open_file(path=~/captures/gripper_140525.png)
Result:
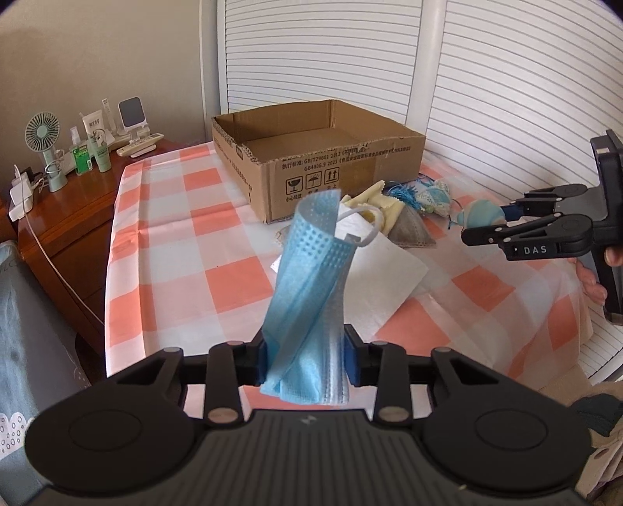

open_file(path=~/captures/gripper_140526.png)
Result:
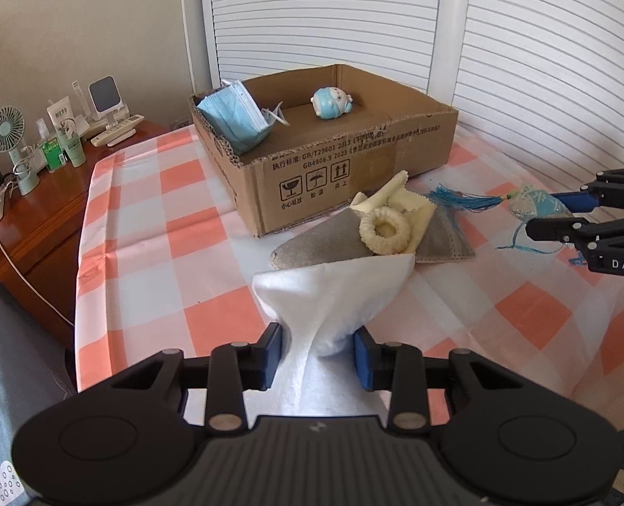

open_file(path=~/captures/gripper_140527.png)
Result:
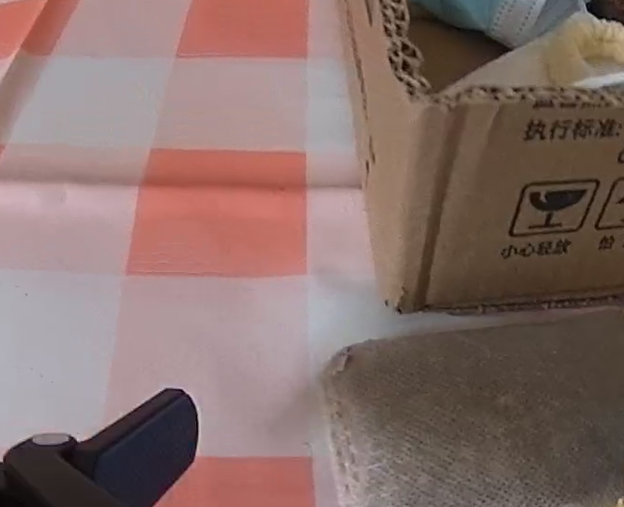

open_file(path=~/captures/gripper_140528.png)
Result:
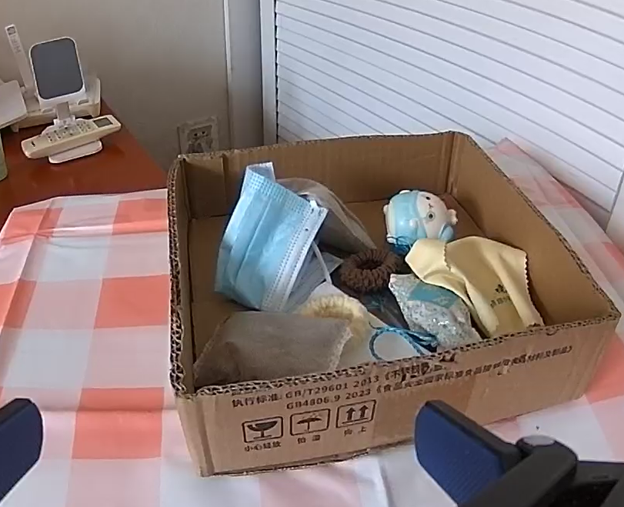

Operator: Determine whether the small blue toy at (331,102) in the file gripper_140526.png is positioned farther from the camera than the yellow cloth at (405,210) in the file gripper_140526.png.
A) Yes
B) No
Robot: A
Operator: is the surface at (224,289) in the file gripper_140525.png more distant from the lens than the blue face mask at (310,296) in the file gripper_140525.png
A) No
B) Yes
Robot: B
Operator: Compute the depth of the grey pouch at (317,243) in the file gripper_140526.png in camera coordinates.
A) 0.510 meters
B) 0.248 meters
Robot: B
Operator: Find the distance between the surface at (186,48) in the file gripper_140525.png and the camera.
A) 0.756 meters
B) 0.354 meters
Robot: A
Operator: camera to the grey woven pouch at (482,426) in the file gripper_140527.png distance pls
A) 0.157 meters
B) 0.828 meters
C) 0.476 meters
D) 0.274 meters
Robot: A
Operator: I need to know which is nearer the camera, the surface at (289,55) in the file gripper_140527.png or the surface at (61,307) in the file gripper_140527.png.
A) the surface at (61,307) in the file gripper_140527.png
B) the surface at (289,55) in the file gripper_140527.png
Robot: A
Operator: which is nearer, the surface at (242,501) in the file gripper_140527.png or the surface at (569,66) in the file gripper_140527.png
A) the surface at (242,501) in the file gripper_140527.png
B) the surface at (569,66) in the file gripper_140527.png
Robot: A
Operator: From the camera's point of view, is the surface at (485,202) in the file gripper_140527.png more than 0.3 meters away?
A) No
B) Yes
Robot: A
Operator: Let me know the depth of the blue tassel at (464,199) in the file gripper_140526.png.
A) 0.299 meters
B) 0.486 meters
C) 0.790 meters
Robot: A
